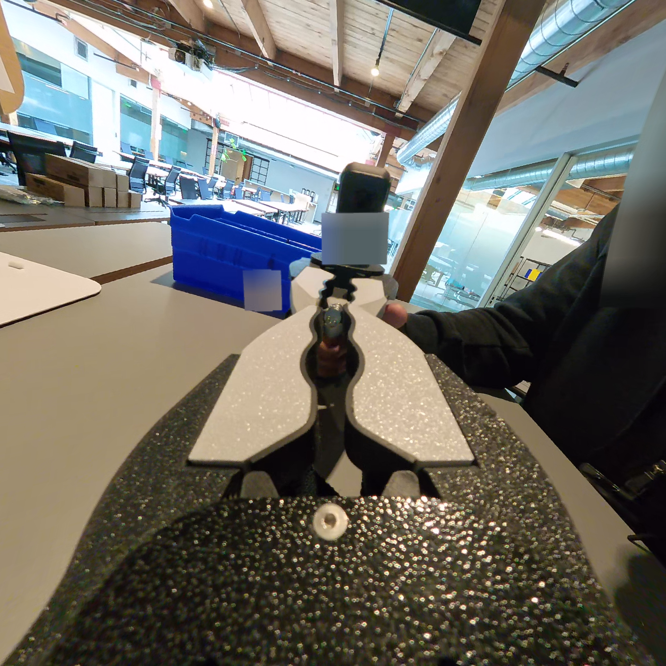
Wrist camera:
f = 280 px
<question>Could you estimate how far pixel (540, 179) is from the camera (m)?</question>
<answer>2.96</answer>
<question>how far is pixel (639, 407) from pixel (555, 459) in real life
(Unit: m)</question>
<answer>0.09</answer>
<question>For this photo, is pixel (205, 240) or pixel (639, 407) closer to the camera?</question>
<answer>pixel (639, 407)</answer>
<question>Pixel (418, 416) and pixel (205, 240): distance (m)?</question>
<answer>0.39</answer>
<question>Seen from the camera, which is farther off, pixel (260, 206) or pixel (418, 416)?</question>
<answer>pixel (260, 206)</answer>
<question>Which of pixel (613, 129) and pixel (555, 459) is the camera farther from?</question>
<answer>pixel (613, 129)</answer>
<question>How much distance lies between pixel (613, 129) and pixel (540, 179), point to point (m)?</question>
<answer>0.85</answer>
